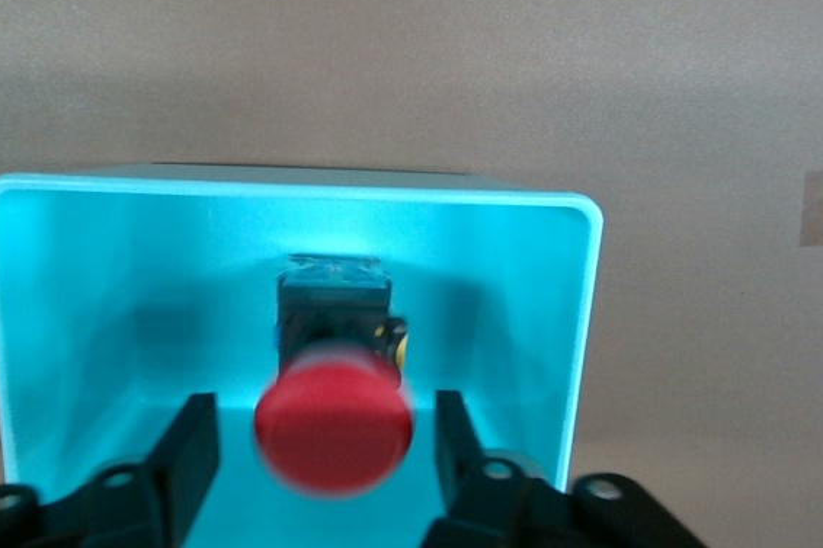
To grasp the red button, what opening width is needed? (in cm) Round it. about 4 centimetres
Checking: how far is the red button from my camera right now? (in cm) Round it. about 13 centimetres
